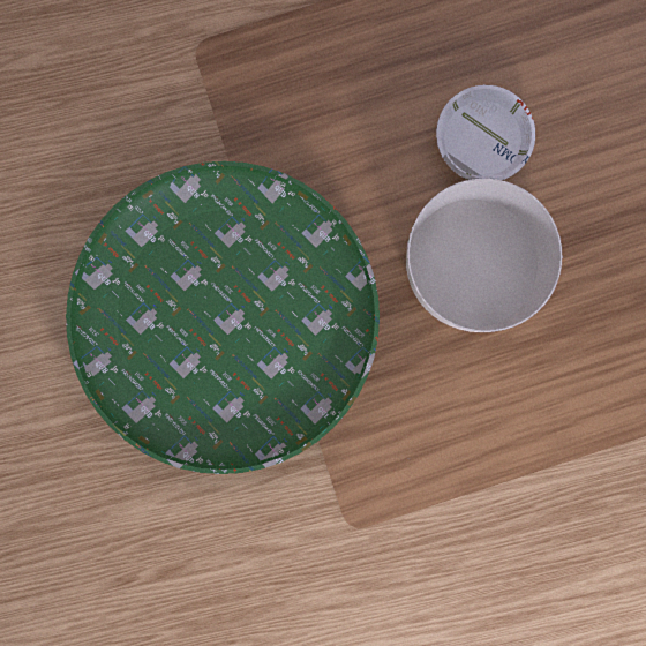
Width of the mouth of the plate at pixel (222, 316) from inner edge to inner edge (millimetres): 242
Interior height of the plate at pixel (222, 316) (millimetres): 24
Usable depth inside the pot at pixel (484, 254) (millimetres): 52
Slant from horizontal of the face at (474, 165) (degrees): 0
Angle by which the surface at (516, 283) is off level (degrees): 0
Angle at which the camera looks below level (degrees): 87
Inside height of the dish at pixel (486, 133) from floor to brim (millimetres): 14
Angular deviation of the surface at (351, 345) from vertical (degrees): 62
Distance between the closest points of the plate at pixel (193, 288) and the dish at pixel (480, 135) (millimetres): 95
